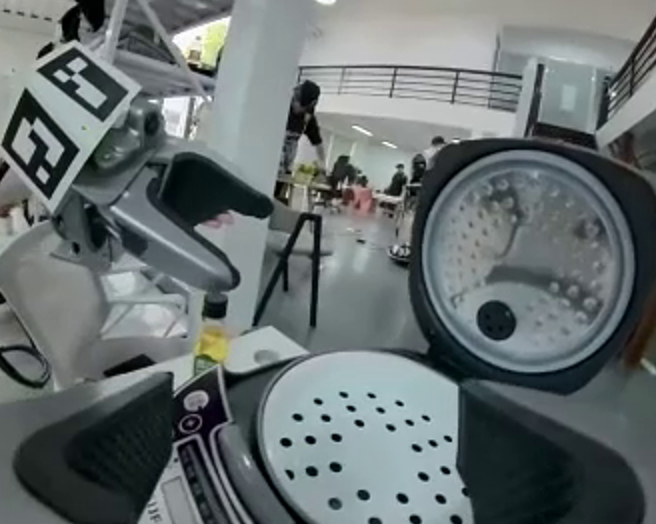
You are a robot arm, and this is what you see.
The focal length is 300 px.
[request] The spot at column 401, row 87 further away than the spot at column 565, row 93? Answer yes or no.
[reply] Yes.
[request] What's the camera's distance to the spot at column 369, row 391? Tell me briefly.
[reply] Somewhere near 0.36 m.
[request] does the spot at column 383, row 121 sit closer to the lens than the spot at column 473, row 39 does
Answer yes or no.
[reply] No.
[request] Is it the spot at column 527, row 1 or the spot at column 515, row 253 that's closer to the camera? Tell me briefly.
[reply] The spot at column 515, row 253, I think.
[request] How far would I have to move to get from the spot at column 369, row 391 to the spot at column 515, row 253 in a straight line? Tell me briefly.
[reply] 0.23 m
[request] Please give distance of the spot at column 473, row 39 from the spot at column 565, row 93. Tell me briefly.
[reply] Just about 2.00 m.
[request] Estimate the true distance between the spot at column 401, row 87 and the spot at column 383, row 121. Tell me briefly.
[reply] About 0.82 m, straight-line.
